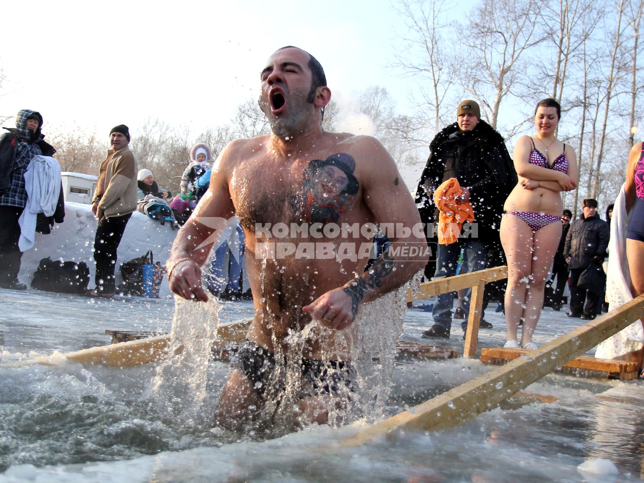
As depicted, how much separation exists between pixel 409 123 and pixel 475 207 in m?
20.5

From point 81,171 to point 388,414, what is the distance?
4806 centimetres

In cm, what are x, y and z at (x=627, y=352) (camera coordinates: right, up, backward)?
(218, -79, -451)

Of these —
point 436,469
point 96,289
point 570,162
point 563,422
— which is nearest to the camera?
point 436,469

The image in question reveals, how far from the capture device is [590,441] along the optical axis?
236cm

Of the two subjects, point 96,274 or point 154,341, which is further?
point 96,274

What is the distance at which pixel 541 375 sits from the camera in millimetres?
2536

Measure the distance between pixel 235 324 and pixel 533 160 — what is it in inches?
105

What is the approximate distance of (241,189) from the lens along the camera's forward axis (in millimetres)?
2764

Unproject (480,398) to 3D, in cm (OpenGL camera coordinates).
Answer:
(56, -55, -222)

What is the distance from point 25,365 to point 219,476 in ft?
4.73

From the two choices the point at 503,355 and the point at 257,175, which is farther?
the point at 503,355

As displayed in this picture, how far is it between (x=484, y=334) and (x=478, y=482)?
4920mm

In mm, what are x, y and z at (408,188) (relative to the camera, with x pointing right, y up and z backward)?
(367, 228, -2707)

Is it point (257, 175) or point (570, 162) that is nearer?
point (257, 175)

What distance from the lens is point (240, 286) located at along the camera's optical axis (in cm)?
896

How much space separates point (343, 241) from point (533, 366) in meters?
0.90

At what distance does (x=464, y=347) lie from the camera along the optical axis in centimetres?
482

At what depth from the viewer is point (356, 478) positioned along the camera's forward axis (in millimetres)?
1661

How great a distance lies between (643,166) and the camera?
14.8 feet

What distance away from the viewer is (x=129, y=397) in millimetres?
2851

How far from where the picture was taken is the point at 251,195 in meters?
2.72

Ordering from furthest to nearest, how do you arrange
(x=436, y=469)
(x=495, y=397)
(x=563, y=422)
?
(x=563, y=422)
(x=495, y=397)
(x=436, y=469)
